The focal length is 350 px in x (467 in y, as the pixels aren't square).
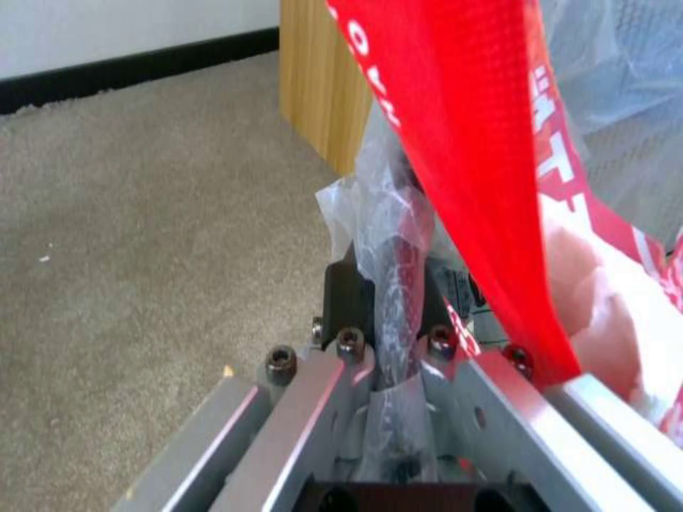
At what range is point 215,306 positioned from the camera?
48.6cm

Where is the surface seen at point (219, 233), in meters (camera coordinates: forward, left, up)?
(0.568, 0.202, 0.031)

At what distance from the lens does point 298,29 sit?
66.0 cm

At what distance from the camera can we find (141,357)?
430 millimetres

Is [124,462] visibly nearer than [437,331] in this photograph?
No

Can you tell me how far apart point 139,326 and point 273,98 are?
0.54 metres

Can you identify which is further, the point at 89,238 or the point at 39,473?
the point at 89,238

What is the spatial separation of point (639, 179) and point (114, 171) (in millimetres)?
725

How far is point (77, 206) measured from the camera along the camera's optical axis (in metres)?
0.56

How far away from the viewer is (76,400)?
1.283 ft

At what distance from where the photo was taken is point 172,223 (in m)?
0.57

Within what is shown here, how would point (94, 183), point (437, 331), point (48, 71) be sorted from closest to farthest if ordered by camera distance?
1. point (437, 331)
2. point (94, 183)
3. point (48, 71)

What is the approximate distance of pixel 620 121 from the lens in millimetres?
179

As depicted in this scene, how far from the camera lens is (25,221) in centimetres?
53.0

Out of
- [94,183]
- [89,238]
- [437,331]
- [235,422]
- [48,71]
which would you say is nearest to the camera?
[235,422]

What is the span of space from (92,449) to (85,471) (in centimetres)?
1.8

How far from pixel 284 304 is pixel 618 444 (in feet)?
1.50

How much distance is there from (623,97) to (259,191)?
0.55 m

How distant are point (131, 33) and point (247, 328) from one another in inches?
24.97

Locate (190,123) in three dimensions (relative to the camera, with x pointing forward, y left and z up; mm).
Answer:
(738, 327, 217)

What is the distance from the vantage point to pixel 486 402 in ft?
0.27

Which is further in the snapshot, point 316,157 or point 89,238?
point 316,157

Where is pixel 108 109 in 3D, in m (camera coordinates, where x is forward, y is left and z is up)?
(0.730, 0.500, 0.238)
